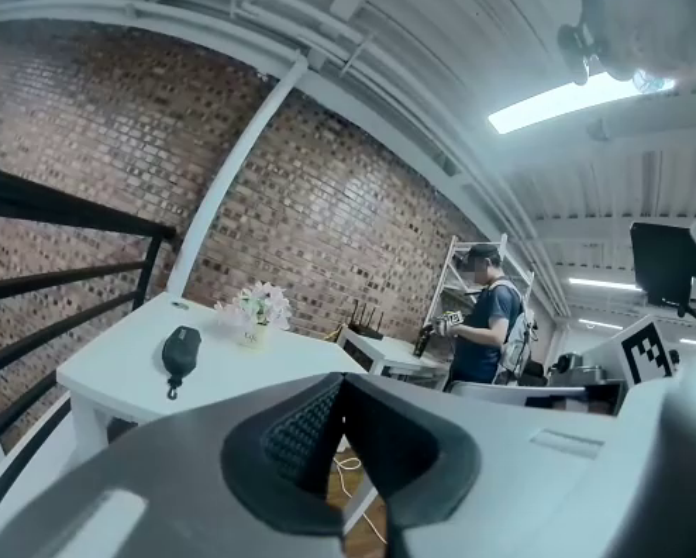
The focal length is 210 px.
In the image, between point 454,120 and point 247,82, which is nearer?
point 247,82

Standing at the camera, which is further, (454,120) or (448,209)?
(448,209)

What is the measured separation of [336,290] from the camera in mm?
1666

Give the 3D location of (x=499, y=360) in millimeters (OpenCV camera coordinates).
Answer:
(877, 477, 1061)

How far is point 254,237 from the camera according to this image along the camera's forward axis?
134.2cm

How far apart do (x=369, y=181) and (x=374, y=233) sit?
17.69 inches

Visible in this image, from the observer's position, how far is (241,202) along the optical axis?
1272mm

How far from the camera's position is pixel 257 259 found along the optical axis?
1370 millimetres

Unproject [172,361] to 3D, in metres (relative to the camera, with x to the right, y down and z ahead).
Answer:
(-0.315, 0.154, 0.305)

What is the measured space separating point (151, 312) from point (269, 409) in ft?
2.182

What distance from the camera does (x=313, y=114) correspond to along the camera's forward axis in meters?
1.399

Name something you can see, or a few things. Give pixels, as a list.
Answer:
- glasses case (182,352)

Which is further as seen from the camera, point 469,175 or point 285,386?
point 469,175

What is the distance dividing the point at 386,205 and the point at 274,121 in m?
1.139

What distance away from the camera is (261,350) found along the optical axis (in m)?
0.611

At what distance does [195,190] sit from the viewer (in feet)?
3.689

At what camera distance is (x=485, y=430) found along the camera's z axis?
0.173 ft

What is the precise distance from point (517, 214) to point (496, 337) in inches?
89.41
